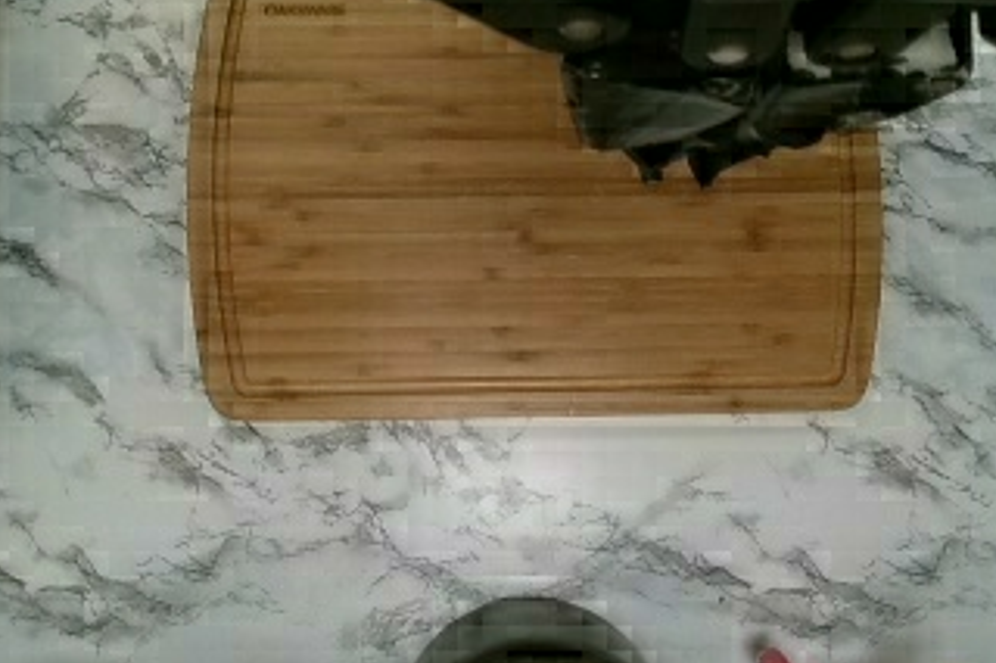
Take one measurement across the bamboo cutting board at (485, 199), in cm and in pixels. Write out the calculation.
Actual span ≈ 42.0 cm
Endpoints: (191, 199), (879, 199)
Span in pixels = 879 − 191 = 688 px
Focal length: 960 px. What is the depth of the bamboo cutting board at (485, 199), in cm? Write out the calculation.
Distance from the camera = focal length × actual span ÷ span in pixels = 960 × 42.0 ÷ 688 = 58.6 cm
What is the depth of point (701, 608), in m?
0.584
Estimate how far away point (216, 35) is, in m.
0.594
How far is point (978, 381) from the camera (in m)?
0.600
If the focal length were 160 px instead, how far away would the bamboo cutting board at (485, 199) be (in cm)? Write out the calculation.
Distance from the camera = focal length × actual span ÷ span in pixels = 160 × 42.0 ÷ 688 = 9.8 cm
